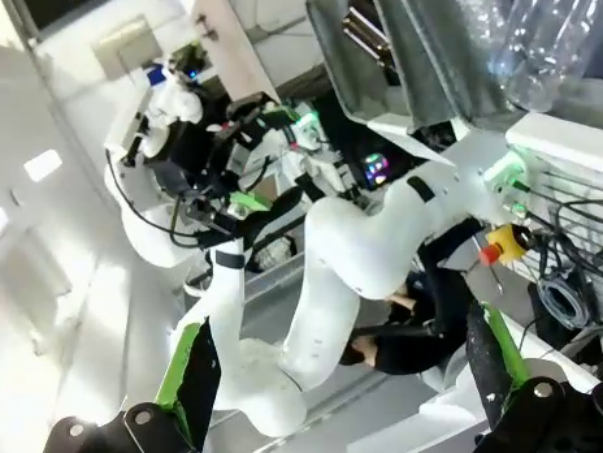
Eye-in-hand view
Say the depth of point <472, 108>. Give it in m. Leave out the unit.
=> 0.5
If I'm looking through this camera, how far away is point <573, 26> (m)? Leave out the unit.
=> 0.3
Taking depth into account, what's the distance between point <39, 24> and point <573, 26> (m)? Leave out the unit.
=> 6.1
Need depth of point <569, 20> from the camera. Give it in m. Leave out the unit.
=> 0.3
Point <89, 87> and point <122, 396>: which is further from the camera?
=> point <89, 87>
